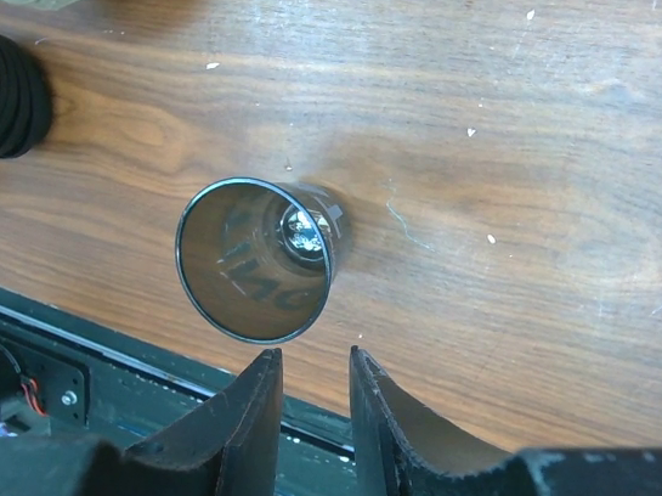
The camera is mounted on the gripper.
Query: What's the camera depth reading for the cup at (261, 244)? Give it in centimeters. Leave out the unit.
Result: 30.6
Query: Would lining up on the cup at (261, 244) mean heading right?
Result: No
